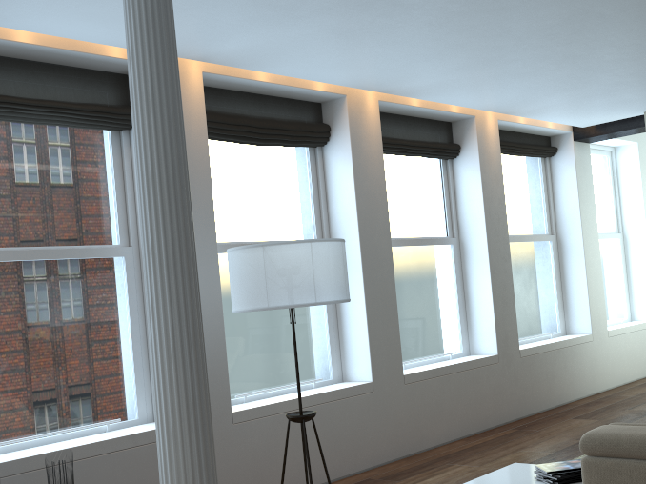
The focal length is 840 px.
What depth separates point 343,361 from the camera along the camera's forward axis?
6.96m

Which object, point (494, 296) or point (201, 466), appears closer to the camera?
point (201, 466)

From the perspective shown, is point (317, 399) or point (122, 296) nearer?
point (122, 296)

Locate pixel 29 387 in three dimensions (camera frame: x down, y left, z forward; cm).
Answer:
(86, 174, 509)

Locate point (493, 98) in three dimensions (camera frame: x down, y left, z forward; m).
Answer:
(-1.27, -1.50, 7.44)

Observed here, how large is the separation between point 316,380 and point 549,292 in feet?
12.8

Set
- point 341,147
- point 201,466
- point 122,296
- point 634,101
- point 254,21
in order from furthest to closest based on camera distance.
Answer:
point 634,101 → point 341,147 → point 122,296 → point 254,21 → point 201,466

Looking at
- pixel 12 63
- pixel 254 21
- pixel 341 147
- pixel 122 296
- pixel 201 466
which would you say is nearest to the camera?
pixel 201 466

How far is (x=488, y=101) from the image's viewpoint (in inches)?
297

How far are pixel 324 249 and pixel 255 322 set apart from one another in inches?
71.7

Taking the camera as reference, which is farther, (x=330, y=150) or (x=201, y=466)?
(x=330, y=150)

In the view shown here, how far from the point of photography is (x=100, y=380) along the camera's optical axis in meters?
5.42

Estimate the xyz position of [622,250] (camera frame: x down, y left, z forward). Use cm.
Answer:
(11, -395, 1096)

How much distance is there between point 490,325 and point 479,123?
1.97 m

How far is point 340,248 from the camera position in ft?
15.9

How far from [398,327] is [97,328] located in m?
2.61

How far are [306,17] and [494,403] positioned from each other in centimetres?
450

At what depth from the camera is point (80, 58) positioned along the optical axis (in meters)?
5.32

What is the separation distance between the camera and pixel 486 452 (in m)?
6.82

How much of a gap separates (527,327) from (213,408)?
4580 millimetres

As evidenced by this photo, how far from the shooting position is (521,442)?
707cm

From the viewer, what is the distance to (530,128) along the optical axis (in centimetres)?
910

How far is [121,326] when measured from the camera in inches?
219
